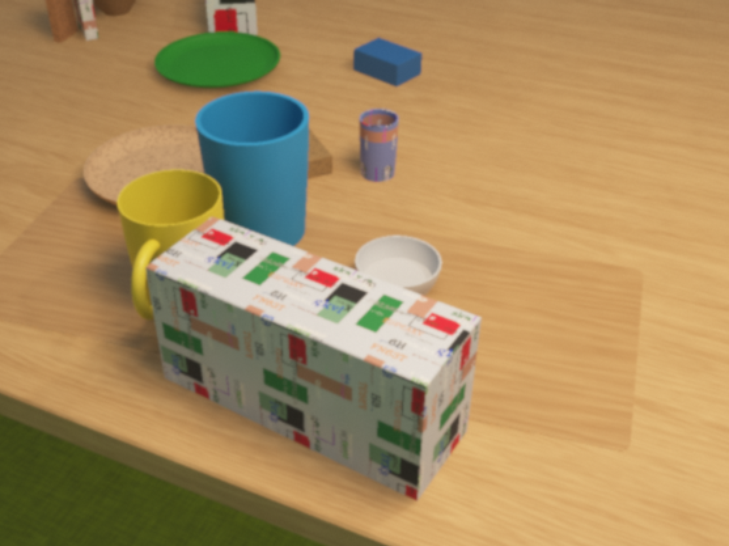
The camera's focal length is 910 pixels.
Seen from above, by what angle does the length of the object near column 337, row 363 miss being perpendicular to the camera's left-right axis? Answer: around 59 deg
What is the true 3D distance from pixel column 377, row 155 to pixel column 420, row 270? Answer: around 0.147 m
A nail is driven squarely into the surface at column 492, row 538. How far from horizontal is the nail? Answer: around 90 deg
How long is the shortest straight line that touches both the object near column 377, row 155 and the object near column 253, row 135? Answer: around 0.081 m
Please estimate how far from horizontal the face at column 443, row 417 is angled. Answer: around 90 deg
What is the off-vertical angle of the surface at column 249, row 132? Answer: around 3 deg
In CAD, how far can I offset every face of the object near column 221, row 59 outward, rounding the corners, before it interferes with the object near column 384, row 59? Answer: around 0.085 m
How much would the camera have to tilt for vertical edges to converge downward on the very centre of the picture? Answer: around 53 deg
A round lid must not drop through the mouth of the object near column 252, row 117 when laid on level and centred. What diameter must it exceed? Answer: around 0.083 m
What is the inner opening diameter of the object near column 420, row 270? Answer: around 0.066 m
